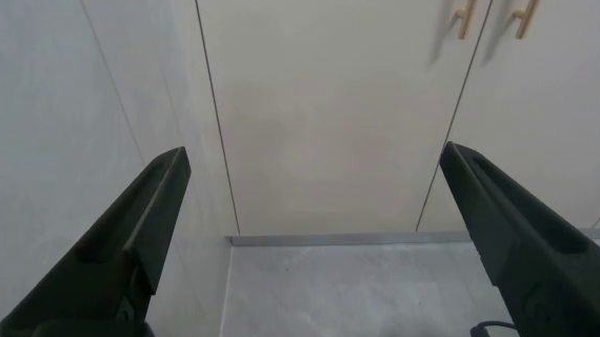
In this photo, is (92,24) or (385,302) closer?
(92,24)

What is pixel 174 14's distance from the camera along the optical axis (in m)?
0.43

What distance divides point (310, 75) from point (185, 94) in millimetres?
180

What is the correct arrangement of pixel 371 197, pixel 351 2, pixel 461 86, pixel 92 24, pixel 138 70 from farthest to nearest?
pixel 371 197 → pixel 461 86 → pixel 351 2 → pixel 138 70 → pixel 92 24

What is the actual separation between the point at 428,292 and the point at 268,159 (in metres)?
0.50

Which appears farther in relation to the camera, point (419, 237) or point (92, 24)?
point (419, 237)

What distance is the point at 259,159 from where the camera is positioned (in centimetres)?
59.8

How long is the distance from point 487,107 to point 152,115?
0.52 m

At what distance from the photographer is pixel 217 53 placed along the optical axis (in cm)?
46.9

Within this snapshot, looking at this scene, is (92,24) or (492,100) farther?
(492,100)

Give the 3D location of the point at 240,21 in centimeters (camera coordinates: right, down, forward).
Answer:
(-7.8, -19.2, 44.5)

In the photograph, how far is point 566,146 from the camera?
24.81 inches

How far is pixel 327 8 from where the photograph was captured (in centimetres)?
44.8

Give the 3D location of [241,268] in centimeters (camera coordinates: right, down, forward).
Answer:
(-14.0, 23.7, 81.0)

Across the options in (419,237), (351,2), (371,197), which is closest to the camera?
(351,2)

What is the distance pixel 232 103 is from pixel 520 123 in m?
0.49

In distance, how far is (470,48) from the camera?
507 mm

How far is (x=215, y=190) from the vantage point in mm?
632

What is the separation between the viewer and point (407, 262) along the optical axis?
84.2 centimetres

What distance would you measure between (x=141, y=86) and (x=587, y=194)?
85.3cm

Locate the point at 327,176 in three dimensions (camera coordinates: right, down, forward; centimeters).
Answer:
(5.1, 1.5, 64.1)

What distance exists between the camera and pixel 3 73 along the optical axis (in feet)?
0.61

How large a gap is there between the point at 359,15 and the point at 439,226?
51.1 centimetres
